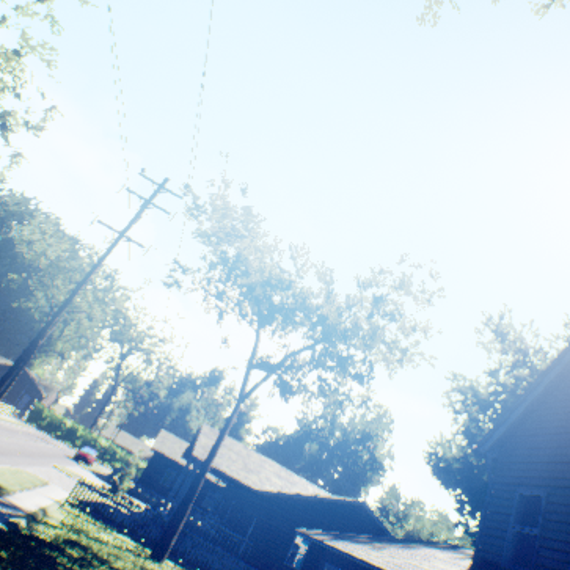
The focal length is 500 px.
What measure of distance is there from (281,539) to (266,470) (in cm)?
453

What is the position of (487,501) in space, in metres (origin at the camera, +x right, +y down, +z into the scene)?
(5.05, 5.08, 12.85)

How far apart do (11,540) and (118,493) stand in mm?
30465

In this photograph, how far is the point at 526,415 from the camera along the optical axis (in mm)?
12819

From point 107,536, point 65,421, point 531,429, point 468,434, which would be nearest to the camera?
point 531,429

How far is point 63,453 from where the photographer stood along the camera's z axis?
61.9 metres

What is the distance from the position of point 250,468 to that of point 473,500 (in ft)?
58.1

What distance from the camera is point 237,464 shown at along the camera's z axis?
113ft

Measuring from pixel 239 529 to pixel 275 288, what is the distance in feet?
56.5

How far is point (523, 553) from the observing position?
41.5ft

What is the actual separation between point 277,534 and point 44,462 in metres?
18.5

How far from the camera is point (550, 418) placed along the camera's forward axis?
1207 cm

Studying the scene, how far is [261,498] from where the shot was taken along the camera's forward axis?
35945 mm

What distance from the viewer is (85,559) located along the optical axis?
17.6m

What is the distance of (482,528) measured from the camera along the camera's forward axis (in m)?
12.6

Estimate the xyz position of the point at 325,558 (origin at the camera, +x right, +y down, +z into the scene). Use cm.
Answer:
(179, 998, 2100)

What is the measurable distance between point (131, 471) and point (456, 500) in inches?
991

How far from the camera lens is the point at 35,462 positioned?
121 ft

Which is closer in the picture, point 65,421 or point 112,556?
point 112,556

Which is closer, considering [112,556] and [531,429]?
[531,429]

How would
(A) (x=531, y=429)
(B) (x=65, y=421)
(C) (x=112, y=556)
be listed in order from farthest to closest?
(B) (x=65, y=421) > (C) (x=112, y=556) > (A) (x=531, y=429)

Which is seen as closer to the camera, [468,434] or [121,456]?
[468,434]

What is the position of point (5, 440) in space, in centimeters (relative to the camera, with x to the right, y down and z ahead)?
(-1955, 1038, 4056)
